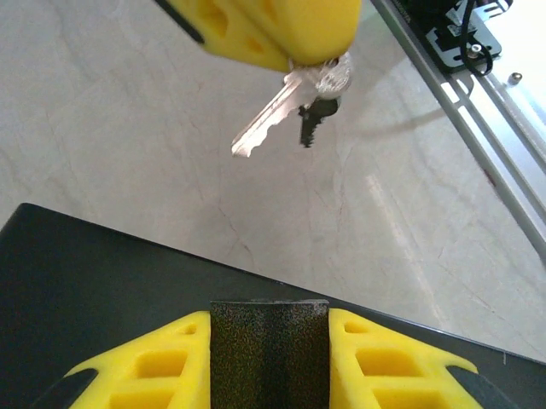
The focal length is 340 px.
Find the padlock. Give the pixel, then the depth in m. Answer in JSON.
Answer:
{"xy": [270, 349], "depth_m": 0.084}

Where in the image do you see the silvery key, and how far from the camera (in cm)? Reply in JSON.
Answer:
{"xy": [270, 119], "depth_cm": 7.2}

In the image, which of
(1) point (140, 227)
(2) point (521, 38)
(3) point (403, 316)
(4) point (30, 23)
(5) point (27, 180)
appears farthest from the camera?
(4) point (30, 23)

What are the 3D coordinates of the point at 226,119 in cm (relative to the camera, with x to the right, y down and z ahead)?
(-4.3, -8.9, 34.5)

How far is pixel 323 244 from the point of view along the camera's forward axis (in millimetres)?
297

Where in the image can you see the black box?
[85, 290]

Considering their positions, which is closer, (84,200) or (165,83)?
(84,200)

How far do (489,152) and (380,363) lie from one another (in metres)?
0.334

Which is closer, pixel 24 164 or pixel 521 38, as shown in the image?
pixel 24 164

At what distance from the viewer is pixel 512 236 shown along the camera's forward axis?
0.294m

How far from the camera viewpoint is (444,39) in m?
0.360

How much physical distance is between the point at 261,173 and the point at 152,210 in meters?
0.108

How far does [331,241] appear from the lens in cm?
29.8

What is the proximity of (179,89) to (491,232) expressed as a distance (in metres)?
0.337

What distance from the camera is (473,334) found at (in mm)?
268

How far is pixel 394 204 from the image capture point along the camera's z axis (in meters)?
0.308

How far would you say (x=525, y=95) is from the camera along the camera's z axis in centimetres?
34.3

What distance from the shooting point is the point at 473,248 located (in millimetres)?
292

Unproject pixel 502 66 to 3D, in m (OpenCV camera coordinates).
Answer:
(0.253, -0.151, 0.357)

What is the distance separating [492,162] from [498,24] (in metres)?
0.182
